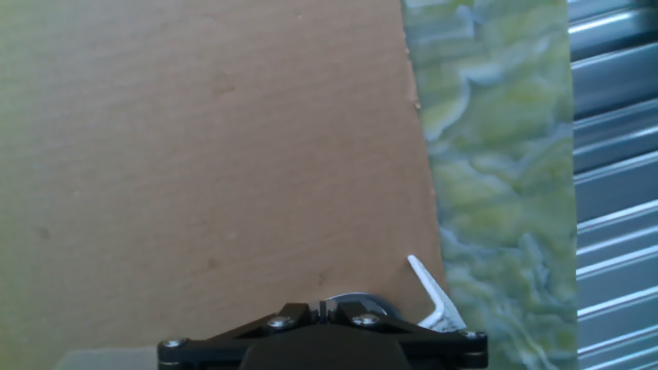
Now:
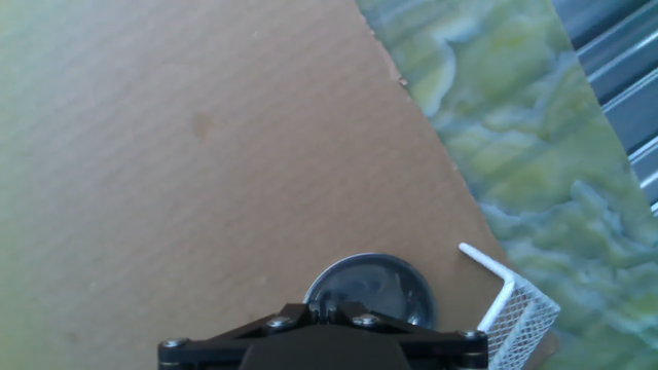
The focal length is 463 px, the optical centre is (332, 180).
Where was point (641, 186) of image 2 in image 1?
[576, 253]
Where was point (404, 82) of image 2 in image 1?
[418, 106]
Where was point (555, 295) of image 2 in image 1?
[468, 318]
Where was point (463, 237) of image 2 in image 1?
[414, 251]
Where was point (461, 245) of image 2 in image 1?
[410, 256]
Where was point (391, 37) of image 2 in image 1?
[421, 60]
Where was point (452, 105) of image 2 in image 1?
[452, 137]
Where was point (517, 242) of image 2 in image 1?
[458, 266]
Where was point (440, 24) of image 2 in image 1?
[469, 62]
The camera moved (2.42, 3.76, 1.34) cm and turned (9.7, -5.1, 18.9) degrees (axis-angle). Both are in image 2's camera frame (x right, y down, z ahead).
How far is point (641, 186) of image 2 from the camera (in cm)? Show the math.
In image 1: (576, 253)
Lens distortion: small
Corrected for the turn = (576, 253) rotated by (-9.7, 5.1, -18.9) degrees = (664, 242)
Parallax in y = 242 − 186 = 56 px
Pixels from centre = 242 − 180 = 62 px
Depth = (focal length × move down − pixels from centre × move ahead) / parallax = (463 × 3.76 − 62 × 1.34) / 56 = (1740.88 − 83.08) / 56 = 1657.8 / 56 = 29.6 cm
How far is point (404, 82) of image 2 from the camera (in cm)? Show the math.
In image 1: (418, 106)
Lens distortion: small
Corrected for the turn = (418, 106) rotated by (-9.7, 5.1, -18.9) degrees = (443, 152)
Parallax in y = 152 − 82 = 70 px
Pixels from centre = 152 − 180 = -28 px
Depth = (focal length × move down − pixels from centre × move ahead) / parallax = (463 × 3.76 − (-28) × 1.34) / 70 = (1740.88 − (-37.52)) / 70 = 1778.4 / 70 = 25.4 cm
